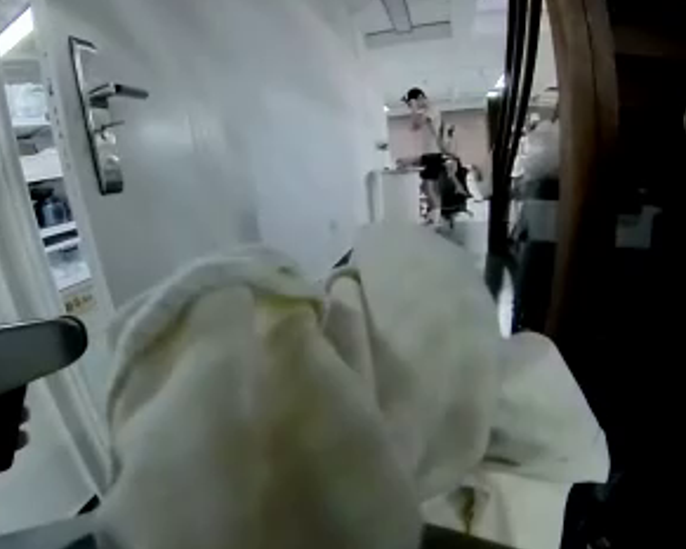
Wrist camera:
### What's the front-to-back distance from point <196, 154> to point <232, 177>, relative to the camera? Use centimeters. Return JSON.
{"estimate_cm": 27.0}

### From this vantage point, how far off is the metal handle seen at <104, 95>? Use centimeters. Return JSON.
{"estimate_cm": 58.7}

### What's the distance from my viewpoint to the white door seen at <199, 55>? Use centimeters. Return JSON.
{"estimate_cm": 109.3}

### Find the distance between the metal handle seen at <104, 95> and the white door seen at <199, 55>. Use centimeters. Return JSON.
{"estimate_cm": 63.9}

### In three-dimensional space, how far apart are point <64, 331> and point <343, 246>? Use centimeters. Return JSON.
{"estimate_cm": 288.1}

### Please report the distance between the lens and point <64, 331>. Use centimeters. Return JSON.
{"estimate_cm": 13.1}

### Estimate how far from the lens point <27, 201> is. Use centimeters. Return JSON.
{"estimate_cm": 56.9}

